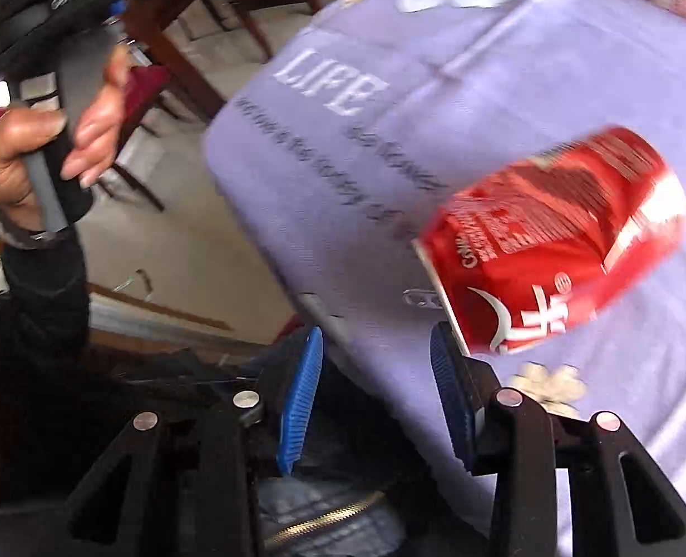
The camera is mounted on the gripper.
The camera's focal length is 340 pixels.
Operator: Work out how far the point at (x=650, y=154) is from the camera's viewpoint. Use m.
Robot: 0.085 metres, roughly.
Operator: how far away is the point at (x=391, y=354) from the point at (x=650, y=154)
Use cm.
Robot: ~15.1 centimetres
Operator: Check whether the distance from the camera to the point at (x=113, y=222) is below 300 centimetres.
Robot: Yes.
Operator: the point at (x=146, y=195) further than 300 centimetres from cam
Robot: No.
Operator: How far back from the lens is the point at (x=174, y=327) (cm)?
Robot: Roughly 57.8 centimetres.
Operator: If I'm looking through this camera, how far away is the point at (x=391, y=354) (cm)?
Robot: Approximately 16.9 centimetres.
